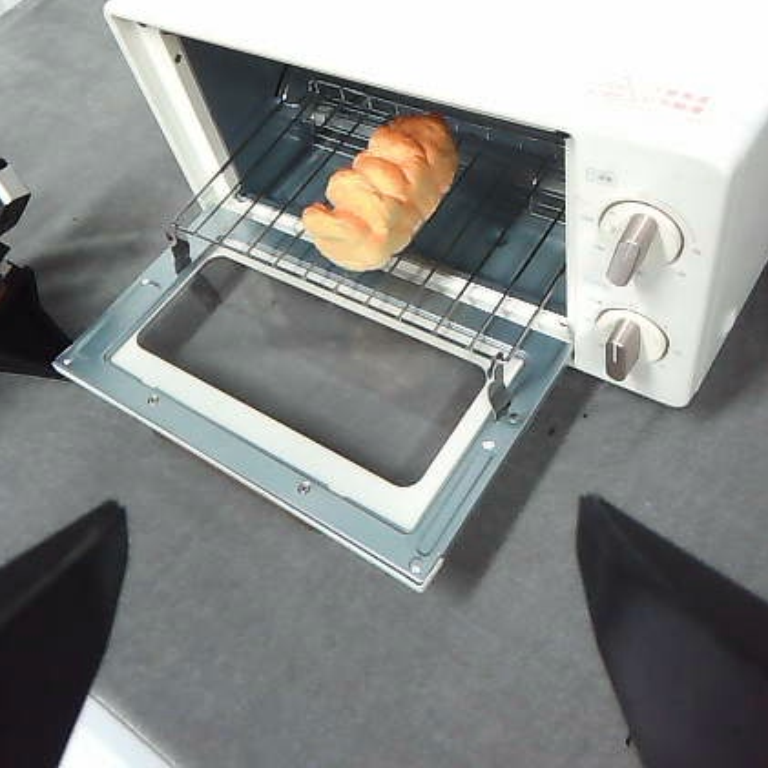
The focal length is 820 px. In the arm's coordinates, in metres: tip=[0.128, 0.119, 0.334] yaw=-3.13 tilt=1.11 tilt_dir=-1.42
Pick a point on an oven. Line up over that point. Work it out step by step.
Oven: at (517, 2)
Going straight down, the gripper lands: below the picture
Gap right in the picture: about 0.055 m
Gap up in the picture: about 0.320 m
Picture right, in the arm's axes = (cos(yaw), sin(yaw)) = (cos(-3.13), sin(-3.13)) = (-1.000, -0.012)
Picture up, in the arm's axes = (-sin(yaw), cos(yaw)) = (0.012, -1.000)
Move = gap right * picture right + gap up * picture up = 0.055 * (-1.000, -0.012) + 0.320 * (0.012, -1.000) = (-0.051, -0.321) m
New position = tip + move = (0.128, 0.119) + (-0.051, -0.321) = (0.077, -0.202) m
Distance to move = sqrt((-0.051)^2 + (-0.321)^2) = 0.325 m
Lined up to begin with (within 0.02 m)? 0.325 >= 0.02, so no
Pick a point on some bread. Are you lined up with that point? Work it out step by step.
Bread: at (382, 190)
Going straight down, the gripper lands: below the picture
Gap right in the picture: about -0.029 m
Gap up in the picture: about 0.295 m
Picture right, in the arm's axes = (cos(yaw), sin(yaw)) = (cos(-3.13), sin(-3.13)) = (-1.000, -0.012)
Picture up, in the arm's axes = (-sin(yaw), cos(yaw)) = (0.012, -1.000)
Move = gap right * picture right + gap up * picture up = -0.029 * (-1.000, -0.012) + 0.295 * (0.012, -1.000) = (0.033, -0.295) m
New position = tip + move = (0.128, 0.119) + (0.033, -0.295) = (0.161, -0.176) m
Distance to move = sqrt(0.033^2 + (-0.295)^2) = 0.297 m
Lined up (within 0.02 m)? 0.297 >= 0.02, so no
